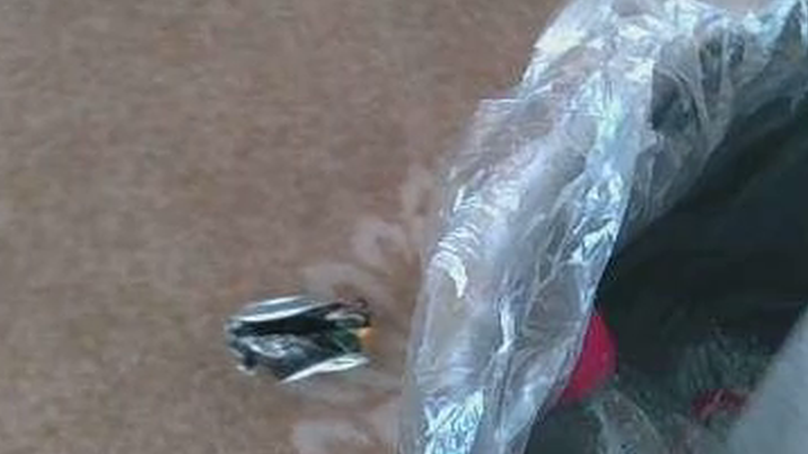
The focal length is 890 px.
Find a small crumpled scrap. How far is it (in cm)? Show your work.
Location: (294, 339)
Edges: (229, 338), (364, 338)
Size in pixels = 364 - 229 = 135 px
Actual size: about 7.2 cm
Depth = focal length * actual size / size in pixels = 890 * 7.2 / 135 = 47.5 cm
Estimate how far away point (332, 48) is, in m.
0.617
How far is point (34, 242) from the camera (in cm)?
51.0
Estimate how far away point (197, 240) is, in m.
0.534
